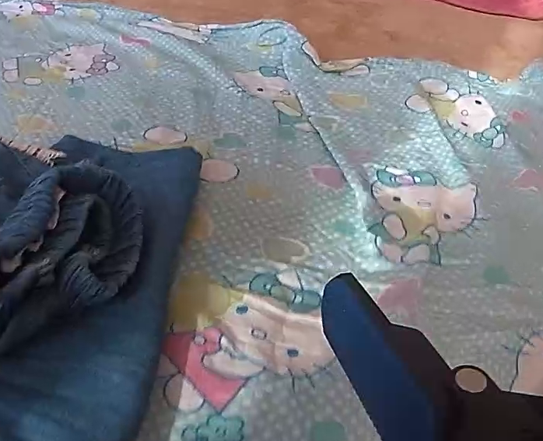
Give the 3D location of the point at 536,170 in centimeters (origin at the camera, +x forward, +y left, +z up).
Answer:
(41.2, -26.2, 3.5)

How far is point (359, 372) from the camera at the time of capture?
98 mm

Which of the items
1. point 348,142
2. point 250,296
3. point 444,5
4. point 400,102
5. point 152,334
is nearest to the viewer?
point 152,334

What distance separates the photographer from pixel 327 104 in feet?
1.481

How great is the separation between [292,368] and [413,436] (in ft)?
0.571

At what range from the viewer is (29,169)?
275 millimetres

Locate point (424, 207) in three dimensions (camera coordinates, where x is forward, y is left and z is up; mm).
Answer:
(357, -119, 7)

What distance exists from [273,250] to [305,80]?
9.06 inches

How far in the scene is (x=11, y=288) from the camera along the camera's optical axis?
0.629 ft

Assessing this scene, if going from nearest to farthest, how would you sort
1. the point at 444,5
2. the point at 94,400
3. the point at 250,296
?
1. the point at 94,400
2. the point at 250,296
3. the point at 444,5

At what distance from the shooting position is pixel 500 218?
0.357 m

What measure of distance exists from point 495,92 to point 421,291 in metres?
0.330

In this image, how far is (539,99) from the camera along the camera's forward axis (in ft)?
1.716

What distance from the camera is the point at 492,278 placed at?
1.022ft

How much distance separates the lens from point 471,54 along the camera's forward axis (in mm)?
619

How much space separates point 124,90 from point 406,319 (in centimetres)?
32.0

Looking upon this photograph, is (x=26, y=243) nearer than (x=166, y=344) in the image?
Yes

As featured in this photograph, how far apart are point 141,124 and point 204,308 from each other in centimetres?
19.3

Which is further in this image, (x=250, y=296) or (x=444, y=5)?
(x=444, y=5)

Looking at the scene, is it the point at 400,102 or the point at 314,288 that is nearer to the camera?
the point at 314,288

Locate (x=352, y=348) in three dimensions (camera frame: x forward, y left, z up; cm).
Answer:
(10.3, -1.9, -2.8)

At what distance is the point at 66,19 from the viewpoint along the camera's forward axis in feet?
1.720

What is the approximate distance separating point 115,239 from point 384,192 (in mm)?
211
